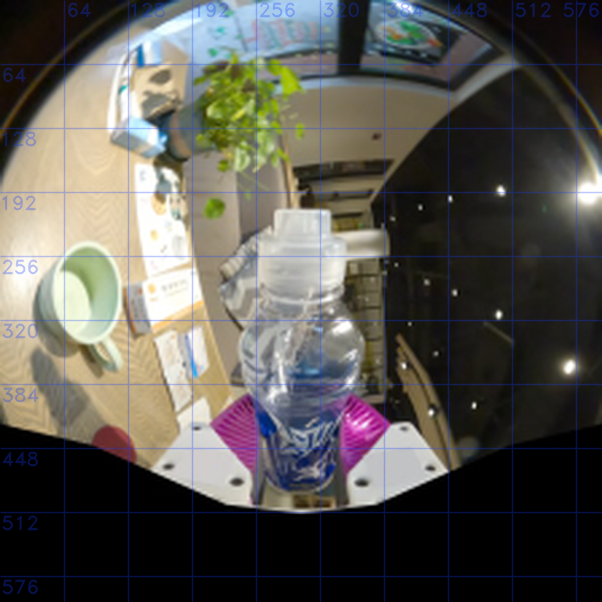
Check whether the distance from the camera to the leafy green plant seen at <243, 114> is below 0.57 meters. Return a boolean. True
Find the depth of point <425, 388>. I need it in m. 3.93 meters
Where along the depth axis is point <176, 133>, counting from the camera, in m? 0.31 meters
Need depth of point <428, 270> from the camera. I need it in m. 3.82 meters
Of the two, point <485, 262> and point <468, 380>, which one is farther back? Point <468, 380>
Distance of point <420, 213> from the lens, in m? 3.72 meters
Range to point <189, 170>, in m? 0.79 meters
